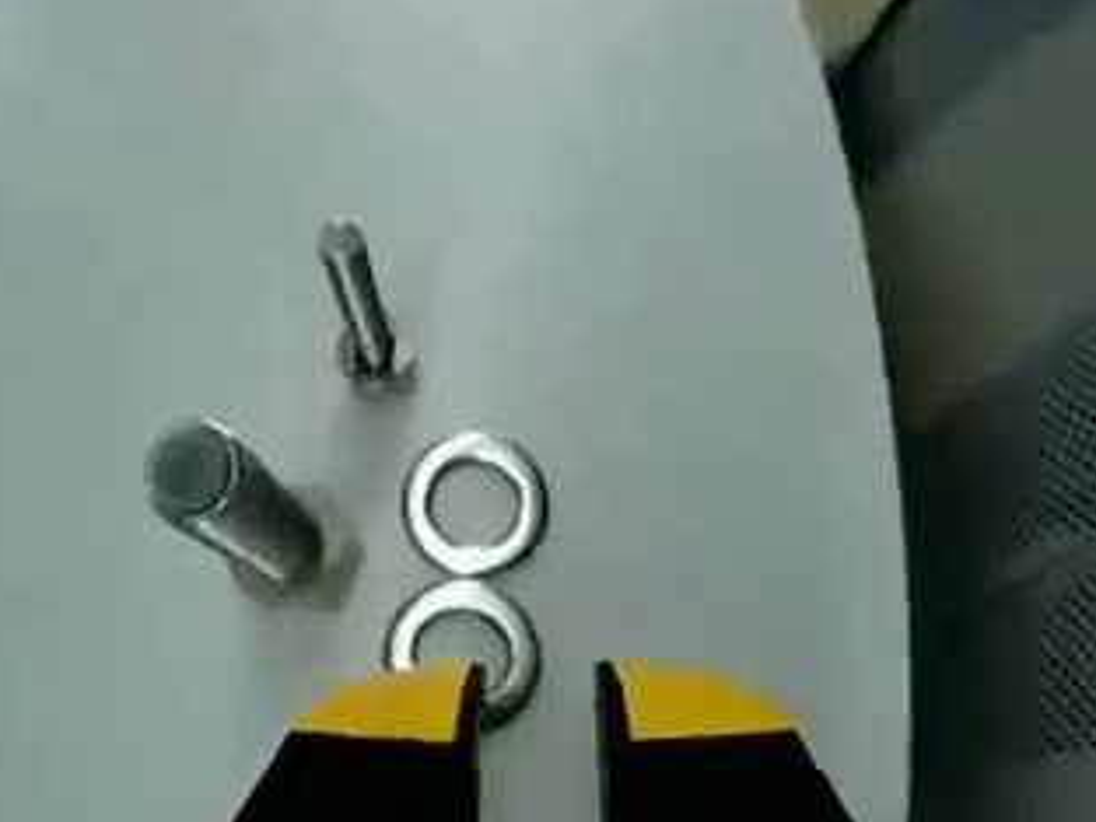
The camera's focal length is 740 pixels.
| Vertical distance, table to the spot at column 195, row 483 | 6.8 cm. |
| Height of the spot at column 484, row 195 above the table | 0.0 cm. |
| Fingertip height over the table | 4.6 cm. |
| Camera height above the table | 17.9 cm. |
